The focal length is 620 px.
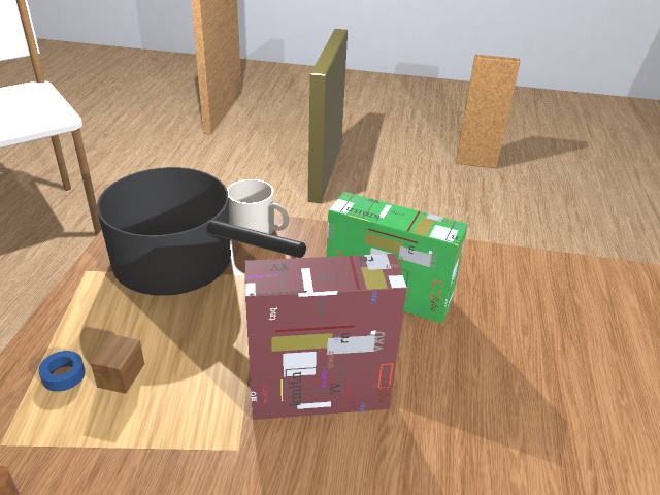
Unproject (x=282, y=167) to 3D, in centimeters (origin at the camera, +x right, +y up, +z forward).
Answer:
(-21.3, 35.5, 277.5)

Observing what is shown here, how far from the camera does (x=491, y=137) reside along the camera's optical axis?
2753 millimetres

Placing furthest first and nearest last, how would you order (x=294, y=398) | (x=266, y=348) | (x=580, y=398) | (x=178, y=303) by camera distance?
1. (x=178, y=303)
2. (x=580, y=398)
3. (x=294, y=398)
4. (x=266, y=348)

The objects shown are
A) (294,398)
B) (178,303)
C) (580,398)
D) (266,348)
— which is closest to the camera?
(266,348)

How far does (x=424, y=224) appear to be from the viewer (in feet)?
2.92

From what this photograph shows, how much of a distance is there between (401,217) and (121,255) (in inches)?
16.58

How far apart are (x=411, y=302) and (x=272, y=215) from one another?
0.996 feet

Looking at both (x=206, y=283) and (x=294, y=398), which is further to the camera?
(x=206, y=283)

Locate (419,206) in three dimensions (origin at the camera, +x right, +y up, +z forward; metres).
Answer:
(0.365, 0.167, 2.560)

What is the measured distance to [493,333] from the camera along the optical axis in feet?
3.04

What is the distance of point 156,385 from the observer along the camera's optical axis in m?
0.82

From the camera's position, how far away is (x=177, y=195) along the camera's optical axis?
108.3 centimetres

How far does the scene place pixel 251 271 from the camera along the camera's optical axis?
69.5 centimetres

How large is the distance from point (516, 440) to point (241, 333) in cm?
39.9

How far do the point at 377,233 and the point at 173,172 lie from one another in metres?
0.39

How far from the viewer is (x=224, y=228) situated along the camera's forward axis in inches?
35.90

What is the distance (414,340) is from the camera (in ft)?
2.98

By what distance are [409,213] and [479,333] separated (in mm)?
206

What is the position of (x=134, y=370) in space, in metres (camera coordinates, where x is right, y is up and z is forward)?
(-0.258, -0.163, 0.826)

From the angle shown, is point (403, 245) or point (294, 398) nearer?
point (294, 398)

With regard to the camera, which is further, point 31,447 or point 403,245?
point 403,245

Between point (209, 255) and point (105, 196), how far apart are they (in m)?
0.20

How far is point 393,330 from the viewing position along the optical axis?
72.1 cm
